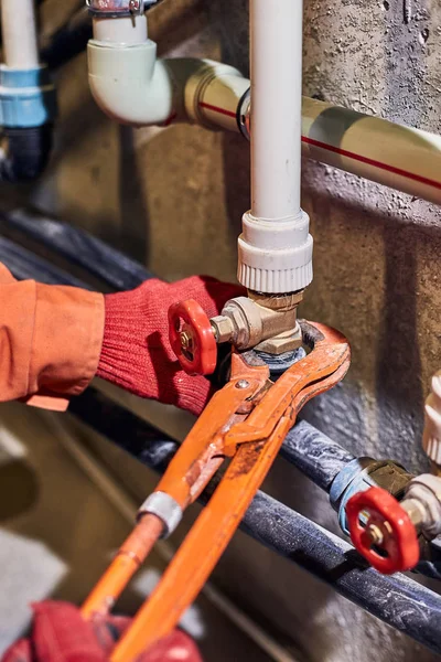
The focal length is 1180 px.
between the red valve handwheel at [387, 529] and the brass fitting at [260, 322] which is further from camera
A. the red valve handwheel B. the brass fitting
B
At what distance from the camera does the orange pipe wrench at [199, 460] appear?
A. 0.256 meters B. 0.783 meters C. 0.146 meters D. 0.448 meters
B
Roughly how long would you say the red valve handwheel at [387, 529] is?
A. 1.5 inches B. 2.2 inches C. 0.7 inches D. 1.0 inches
B
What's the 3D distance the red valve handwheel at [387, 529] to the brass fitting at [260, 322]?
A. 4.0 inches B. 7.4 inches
B
